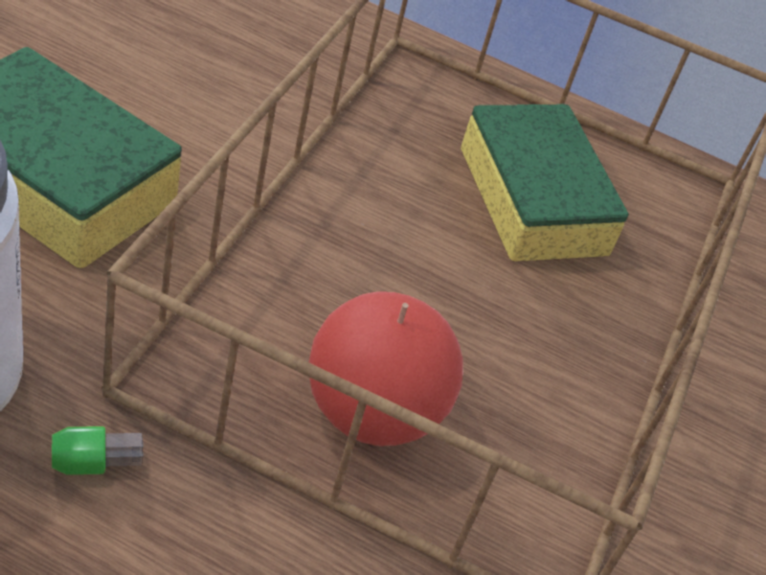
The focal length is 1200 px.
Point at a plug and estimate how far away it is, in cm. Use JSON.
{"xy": [94, 450], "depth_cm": 48.3}
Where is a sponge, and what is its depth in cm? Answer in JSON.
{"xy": [79, 160], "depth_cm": 56.1}
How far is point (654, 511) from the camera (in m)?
0.535
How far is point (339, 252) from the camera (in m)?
0.608
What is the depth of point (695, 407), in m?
0.583
